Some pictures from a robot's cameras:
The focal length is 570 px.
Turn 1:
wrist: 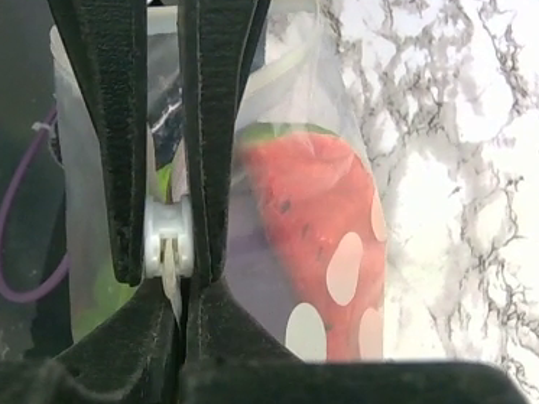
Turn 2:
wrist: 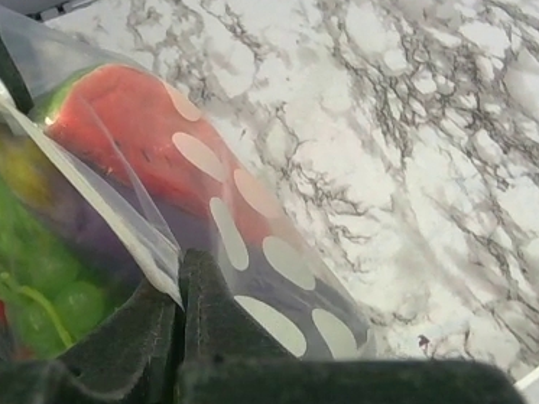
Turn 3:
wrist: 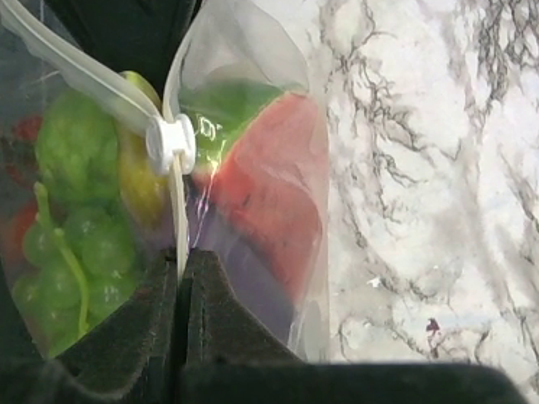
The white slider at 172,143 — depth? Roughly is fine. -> 142 mm
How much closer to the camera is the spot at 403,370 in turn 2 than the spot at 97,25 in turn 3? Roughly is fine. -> 123 mm
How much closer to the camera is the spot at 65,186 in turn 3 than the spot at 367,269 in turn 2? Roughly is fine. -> 293 mm
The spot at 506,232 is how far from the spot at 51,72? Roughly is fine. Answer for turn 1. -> 424 mm
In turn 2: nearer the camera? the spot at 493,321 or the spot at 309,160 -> The spot at 493,321
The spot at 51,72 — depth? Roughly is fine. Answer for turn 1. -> 522 mm
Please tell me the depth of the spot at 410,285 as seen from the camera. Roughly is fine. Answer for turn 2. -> 487 mm
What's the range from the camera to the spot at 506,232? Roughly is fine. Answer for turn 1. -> 460 mm
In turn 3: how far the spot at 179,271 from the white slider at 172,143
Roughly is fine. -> 36 mm
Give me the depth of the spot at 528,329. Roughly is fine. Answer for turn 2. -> 468 mm
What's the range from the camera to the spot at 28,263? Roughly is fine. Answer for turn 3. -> 217 mm
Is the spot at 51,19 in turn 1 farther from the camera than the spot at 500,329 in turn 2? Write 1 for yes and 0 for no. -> 1
